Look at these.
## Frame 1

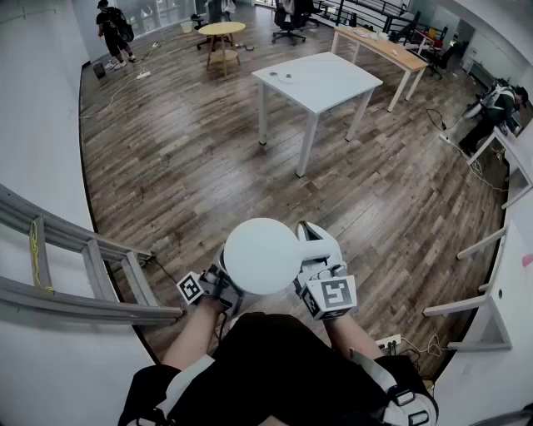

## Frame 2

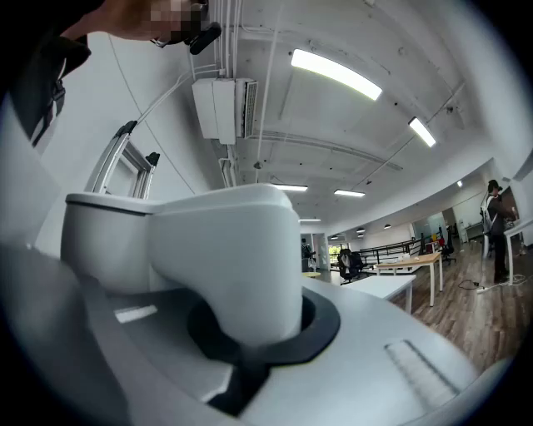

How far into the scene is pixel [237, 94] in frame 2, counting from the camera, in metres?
1.12
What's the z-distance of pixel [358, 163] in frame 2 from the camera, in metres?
3.03
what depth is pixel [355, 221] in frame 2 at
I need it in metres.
4.80
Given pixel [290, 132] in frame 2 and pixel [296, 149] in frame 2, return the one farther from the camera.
pixel [296, 149] in frame 2
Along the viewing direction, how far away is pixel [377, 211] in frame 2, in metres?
3.75
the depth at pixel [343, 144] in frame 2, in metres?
2.34
